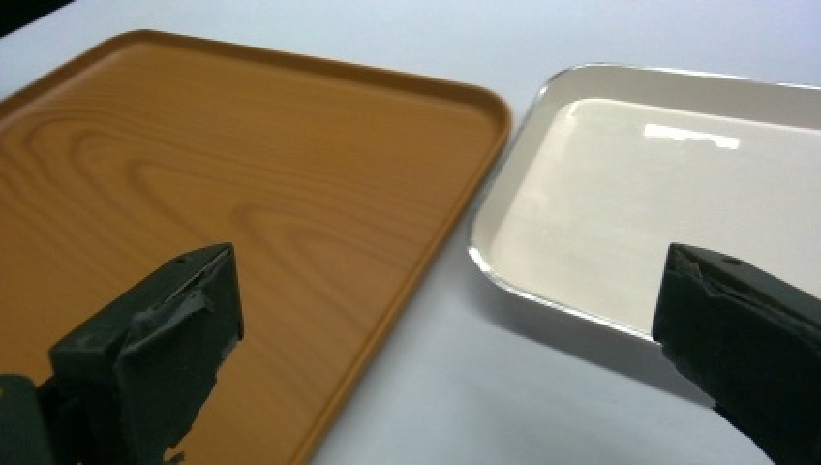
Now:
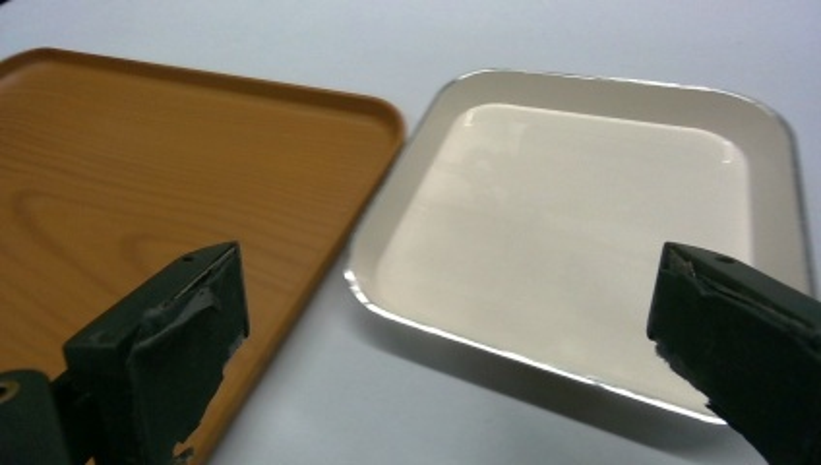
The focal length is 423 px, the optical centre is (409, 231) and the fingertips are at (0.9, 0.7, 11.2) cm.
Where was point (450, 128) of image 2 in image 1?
[554, 121]
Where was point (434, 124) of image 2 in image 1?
[542, 116]
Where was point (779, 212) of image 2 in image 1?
out of view
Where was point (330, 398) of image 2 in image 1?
[453, 369]
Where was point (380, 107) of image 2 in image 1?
[481, 96]
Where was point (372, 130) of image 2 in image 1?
[475, 119]
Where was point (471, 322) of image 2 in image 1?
[596, 305]
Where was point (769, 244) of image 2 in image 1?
out of view
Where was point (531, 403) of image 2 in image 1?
[657, 387]
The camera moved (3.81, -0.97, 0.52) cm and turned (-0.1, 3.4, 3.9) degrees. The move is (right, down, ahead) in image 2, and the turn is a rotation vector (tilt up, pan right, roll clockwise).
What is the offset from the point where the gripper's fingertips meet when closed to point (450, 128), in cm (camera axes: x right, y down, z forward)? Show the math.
Same point in image 1: (554, 121)
Lens distortion: small
With the camera's turn undone = (554, 121) rotated by (0.1, -3.4, -3.9) degrees = (519, 114)
Parallax in x = 519 - 450 = 69 px
Pixels from centre = 519 - 409 = 110 px
Depth = (focal length * move right - pixels from centre * move ahead) / parallax = (423 * 3.81 - 110 * 0.52) / 69 = (1611.63 - 57.2) / 69 = 1554.43 / 69 = 22.5 cm
Right of the camera = (x - centre x) * depth / focal length = (450 - 409) * 22.5 / 423 = 2.2 cm
Down from the camera = (y - centre y) * depth / focal length = (128 - 231) * 22.5 / 423 = -5.5 cm
Offset = (right, down, depth) - fingertips = (2.2, -5.5, 22.5) - (0.9, 0.7, 11.2) = (1.3, -6.2, 11.3) cm
Between the fingers? no
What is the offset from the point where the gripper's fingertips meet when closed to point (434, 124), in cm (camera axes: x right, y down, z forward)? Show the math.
Same point in image 1: (542, 116)
Lens distortion: small
With the camera's turn undone = (542, 116) rotated by (0.1, -3.4, -3.9) degrees = (507, 109)
Parallax in x = 507 - 434 = 73 px
Pixels from centre = 507 - 409 = 98 px
Depth = (focal length * move right - pixels from centre * move ahead) / parallax = (423 * 3.81 - 98 * 0.52) / 73 = (1611.63 - 50.96) / 73 = 1560.67 / 73 = 21.4 cm
Right of the camera = (x - centre x) * depth / focal length = (434 - 409) * 21.4 / 423 = 1.3 cm
Down from the camera = (y - centre y) * depth / focal length = (124 - 231) * 21.4 / 423 = -5.4 cm
Offset = (right, down, depth) - fingertips = (1.3, -5.4, 21.4) - (0.9, 0.7, 11.2) = (0.4, -6.1, 10.2) cm
Between the fingers? no
